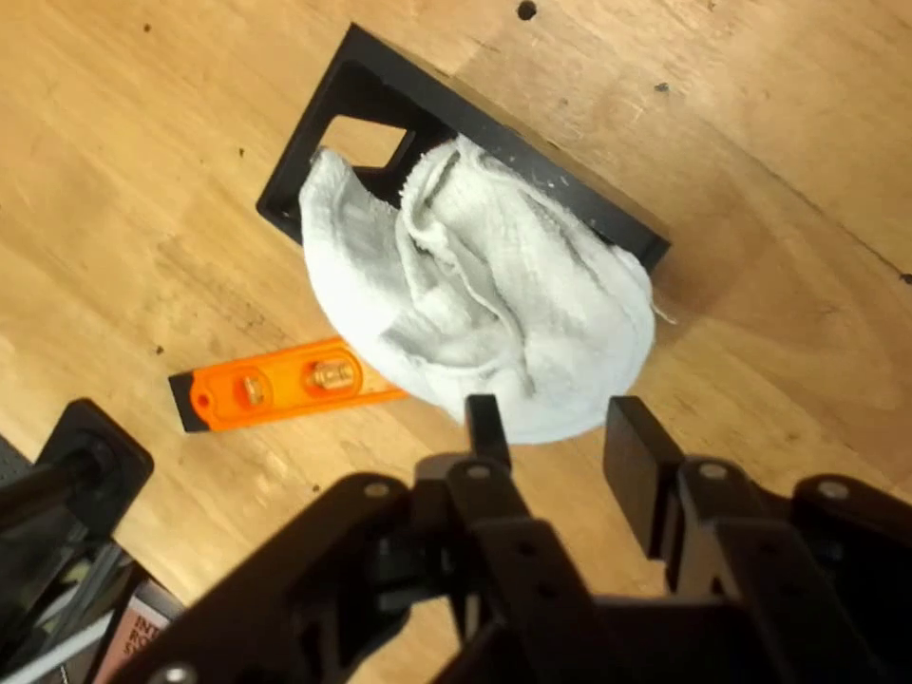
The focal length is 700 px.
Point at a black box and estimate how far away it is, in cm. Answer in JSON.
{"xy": [511, 158], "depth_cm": 23.3}
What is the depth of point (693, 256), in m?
0.35
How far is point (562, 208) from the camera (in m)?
0.25
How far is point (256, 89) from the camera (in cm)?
40.0
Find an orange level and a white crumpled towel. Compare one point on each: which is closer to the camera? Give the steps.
Orange level: at (275, 385), depth ≈ 41.9 cm
White crumpled towel: at (483, 275), depth ≈ 25.7 cm
Comparison: 25.7 < 41.9
Closer: white crumpled towel
